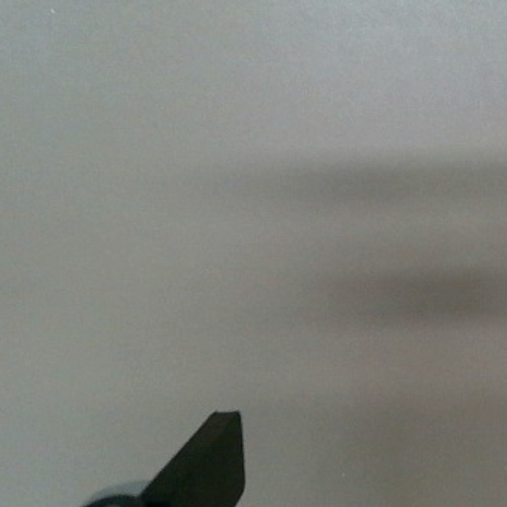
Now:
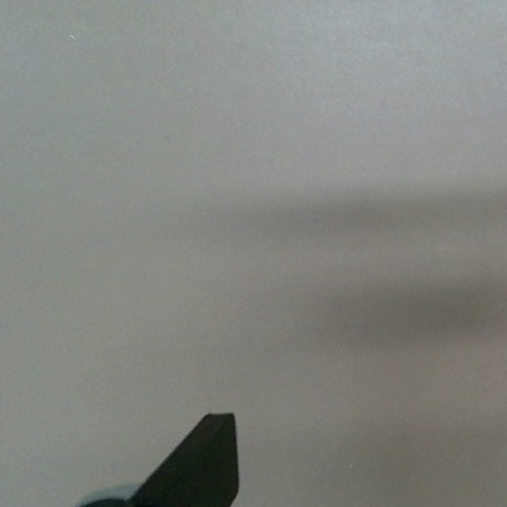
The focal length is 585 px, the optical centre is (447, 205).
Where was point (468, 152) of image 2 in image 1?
[479, 150]
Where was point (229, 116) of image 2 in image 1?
[221, 103]
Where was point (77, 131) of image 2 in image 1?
[59, 114]
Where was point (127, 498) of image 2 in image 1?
on the gripper
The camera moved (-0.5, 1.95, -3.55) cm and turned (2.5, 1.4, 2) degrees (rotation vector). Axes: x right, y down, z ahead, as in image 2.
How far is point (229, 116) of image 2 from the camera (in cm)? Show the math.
In image 1: (221, 103)
Lens distortion: small
Without the rotation = (221, 103) rotated by (-2.5, -1.4, -2) degrees = (203, 136)
Disparity in x = 203 - 229 = -26 px
Pixels from centre = 203 - 447 = -244 px
Depth = (focal length * move right - pixels from centre * move ahead) / disparity = (585 * (-0.5) - (-244) * (-3.55)) / (-26) = (-292.5 - 866.2) / (-26) = -1158.7 / (-26) = 44.6 cm
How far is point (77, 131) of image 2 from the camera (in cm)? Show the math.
In image 1: (59, 114)
Lens distortion: small
Without the rotation = (59, 114) rotated by (-2.5, -1.4, -2) degrees = (38, 153)
Disparity in x = 38 - 77 = -39 px
Pixels from centre = 38 - 447 = -409 px
Depth = (focal length * move right - pixels from centre * move ahead) / disparity = (585 * (-0.5) - (-409) * (-3.55)) / (-39) = (-292.5 - 1451.95) / (-39) = -1744.45 / (-39) = 44.7 cm
